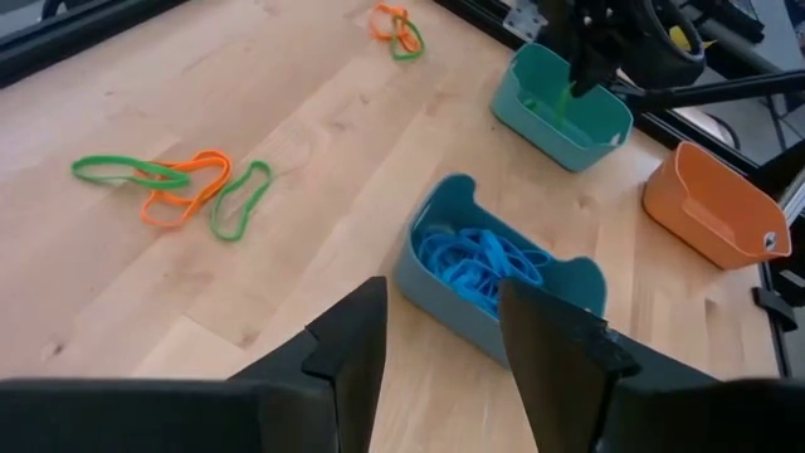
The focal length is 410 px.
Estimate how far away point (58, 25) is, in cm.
31.7
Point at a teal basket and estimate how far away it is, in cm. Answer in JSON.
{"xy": [605, 125], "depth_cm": 50.0}
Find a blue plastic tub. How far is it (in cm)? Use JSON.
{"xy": [448, 212], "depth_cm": 34.7}
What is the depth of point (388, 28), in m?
0.500
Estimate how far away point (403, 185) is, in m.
0.378
